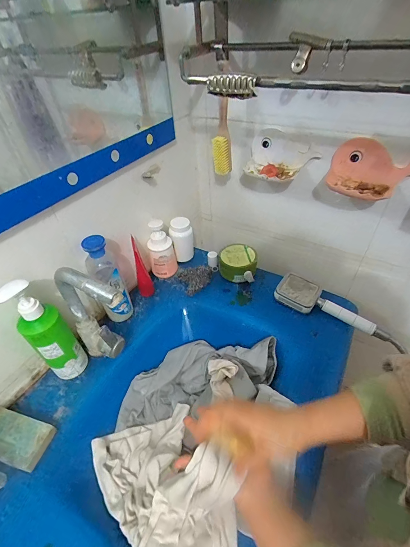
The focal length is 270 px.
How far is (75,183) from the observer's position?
472 mm

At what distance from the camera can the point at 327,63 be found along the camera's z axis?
44.8 centimetres

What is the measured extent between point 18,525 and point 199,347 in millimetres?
404

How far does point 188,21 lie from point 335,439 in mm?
757

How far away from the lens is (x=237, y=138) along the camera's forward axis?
649mm

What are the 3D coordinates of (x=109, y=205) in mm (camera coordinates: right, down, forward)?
(-197, -140, 564)

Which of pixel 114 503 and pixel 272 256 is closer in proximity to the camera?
pixel 114 503

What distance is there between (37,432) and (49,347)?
14.1cm

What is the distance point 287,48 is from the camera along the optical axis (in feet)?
1.50

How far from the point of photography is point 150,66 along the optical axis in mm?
663

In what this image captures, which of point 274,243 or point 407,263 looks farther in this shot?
point 274,243

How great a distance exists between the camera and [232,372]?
0.55m

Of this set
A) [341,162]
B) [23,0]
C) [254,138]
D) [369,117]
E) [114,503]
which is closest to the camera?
[114,503]

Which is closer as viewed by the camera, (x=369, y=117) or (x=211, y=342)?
(x=369, y=117)

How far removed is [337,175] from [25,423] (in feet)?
2.51

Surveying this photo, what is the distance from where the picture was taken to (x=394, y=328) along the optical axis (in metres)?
0.74

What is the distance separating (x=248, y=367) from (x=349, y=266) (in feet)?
1.24

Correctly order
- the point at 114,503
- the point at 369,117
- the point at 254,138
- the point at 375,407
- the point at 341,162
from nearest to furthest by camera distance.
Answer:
the point at 375,407 → the point at 114,503 → the point at 369,117 → the point at 341,162 → the point at 254,138

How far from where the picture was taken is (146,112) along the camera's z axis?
0.69 m

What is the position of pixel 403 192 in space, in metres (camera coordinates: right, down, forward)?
(0.392, -0.160, 0.540)

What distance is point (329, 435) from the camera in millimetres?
328

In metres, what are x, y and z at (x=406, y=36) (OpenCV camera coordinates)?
(0.302, -0.356, 0.410)

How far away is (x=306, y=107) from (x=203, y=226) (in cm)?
42.7
